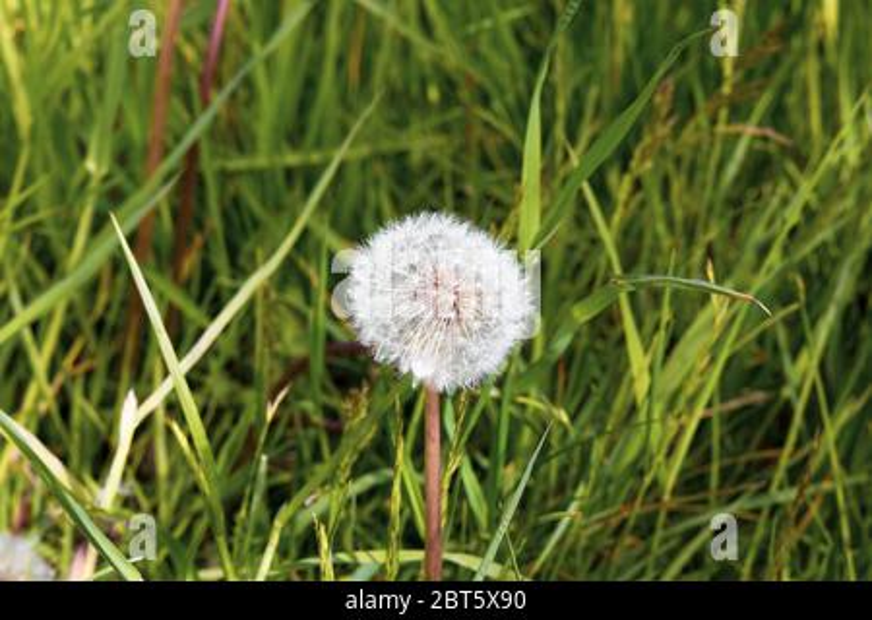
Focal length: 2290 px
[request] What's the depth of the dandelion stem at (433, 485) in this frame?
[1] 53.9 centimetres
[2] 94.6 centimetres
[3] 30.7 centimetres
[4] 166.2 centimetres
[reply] 1
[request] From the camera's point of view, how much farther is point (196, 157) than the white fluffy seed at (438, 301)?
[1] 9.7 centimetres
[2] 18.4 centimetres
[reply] 2
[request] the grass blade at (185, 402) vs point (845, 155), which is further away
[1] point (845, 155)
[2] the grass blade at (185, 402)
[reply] 1
